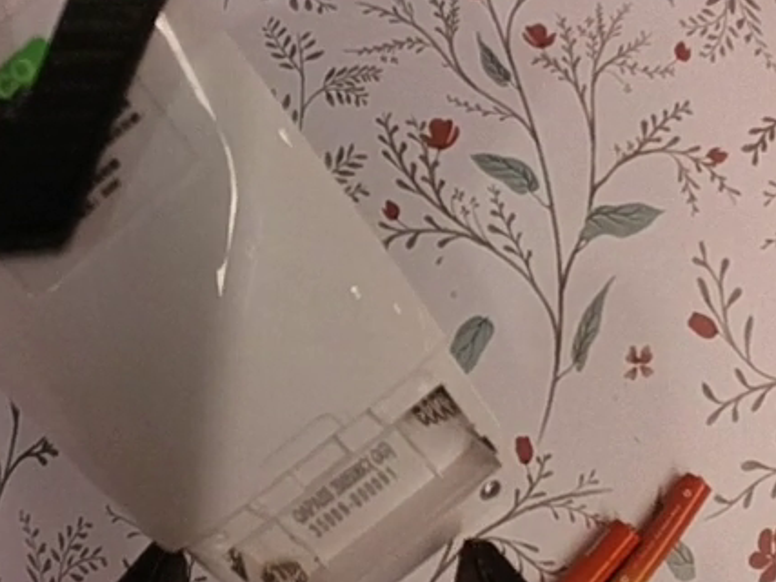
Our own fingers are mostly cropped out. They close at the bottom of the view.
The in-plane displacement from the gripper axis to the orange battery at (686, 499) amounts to 10.6 centimetres to the right and 4.1 centimetres down.
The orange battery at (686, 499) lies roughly 12.2 centimetres from the fingertips.
